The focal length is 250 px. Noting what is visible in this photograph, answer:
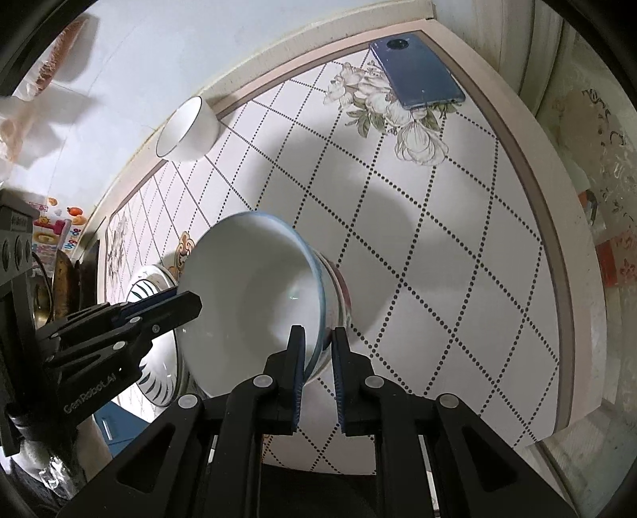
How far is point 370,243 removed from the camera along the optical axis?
0.208 meters

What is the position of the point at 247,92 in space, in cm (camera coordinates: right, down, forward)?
(-11.0, -29.0, 31.1)

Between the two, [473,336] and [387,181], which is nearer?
[473,336]

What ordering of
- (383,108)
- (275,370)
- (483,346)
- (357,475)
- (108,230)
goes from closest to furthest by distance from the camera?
(275,370)
(483,346)
(357,475)
(383,108)
(108,230)

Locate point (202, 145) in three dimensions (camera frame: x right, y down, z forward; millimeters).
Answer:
(-171, -188, 306)

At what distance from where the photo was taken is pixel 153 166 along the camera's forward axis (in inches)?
16.12

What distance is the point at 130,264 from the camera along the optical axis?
40.4 cm

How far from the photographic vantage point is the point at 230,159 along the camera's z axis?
0.298 meters

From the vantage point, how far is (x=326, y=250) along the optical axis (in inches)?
8.84

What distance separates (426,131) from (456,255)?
124 mm

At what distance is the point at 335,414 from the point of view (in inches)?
7.96

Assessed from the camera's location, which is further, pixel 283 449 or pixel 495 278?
pixel 283 449

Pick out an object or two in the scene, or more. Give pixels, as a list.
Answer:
- bowl (255,295)

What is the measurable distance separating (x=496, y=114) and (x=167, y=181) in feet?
1.652

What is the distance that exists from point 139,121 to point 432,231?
526 millimetres

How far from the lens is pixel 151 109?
30.4 centimetres

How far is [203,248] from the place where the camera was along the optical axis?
14.4 centimetres

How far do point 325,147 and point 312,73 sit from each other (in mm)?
148
